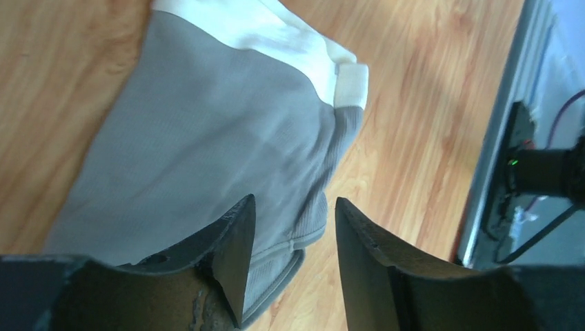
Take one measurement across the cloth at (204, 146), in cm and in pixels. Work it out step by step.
Physical span ≈ 13.4 cm
Endpoints: (114, 105), (325, 201)
Apparent span = √((325 - 114)² + (201 - 105)²) = 232 px
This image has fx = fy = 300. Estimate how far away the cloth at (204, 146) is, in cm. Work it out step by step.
Distance from the camera = focal length × physical span / apparent span = 300 × 13.4 / 232 = 17.3 cm
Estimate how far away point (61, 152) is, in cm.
14.0
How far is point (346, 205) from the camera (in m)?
0.13
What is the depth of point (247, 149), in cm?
17.3
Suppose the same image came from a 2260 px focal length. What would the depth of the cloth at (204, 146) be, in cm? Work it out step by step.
Distance from the camera = focal length × physical span / apparent span = 2260 × 13.4 / 232 = 130.5 cm
